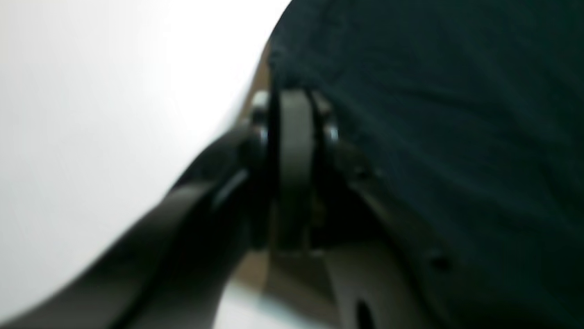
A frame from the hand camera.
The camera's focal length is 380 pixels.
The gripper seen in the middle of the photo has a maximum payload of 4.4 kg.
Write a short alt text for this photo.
A blurry close-up of a dark gripper between a pale area and a dark, cloth-like surface.

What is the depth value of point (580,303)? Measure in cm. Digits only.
25.8

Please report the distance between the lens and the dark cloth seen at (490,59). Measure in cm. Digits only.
26.8

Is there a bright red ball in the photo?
No, there isn't.

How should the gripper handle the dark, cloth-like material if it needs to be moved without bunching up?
Pinch an edge and pull slowly.

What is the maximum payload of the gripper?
The gripper's maximum payload is 4.4 kg.

